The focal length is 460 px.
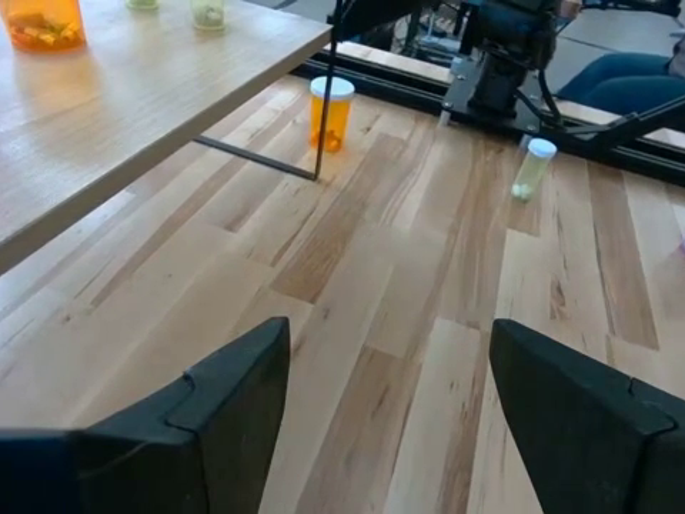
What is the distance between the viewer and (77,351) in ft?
0.97

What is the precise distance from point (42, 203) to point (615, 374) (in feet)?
0.63

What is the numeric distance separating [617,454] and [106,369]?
296 millimetres

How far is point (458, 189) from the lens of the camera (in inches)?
19.56

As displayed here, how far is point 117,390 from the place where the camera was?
0.28 meters

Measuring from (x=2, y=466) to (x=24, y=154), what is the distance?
20.3cm

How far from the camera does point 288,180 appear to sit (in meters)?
0.47

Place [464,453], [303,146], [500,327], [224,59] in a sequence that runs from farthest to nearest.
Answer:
1. [303,146]
2. [224,59]
3. [464,453]
4. [500,327]

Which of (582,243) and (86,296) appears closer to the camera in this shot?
(86,296)

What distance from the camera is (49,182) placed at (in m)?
0.19

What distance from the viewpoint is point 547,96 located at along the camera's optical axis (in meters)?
0.58

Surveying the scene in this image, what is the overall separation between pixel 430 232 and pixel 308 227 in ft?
0.37

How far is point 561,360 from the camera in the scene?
0.268 ft

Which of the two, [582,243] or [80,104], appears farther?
[582,243]

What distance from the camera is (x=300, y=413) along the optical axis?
0.933 ft

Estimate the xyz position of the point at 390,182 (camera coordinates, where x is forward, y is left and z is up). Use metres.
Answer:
(0.489, -0.051, 0.079)

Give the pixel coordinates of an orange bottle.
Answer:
(334, 113)

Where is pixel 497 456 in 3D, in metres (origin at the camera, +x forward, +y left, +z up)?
(0.278, -0.095, -0.122)
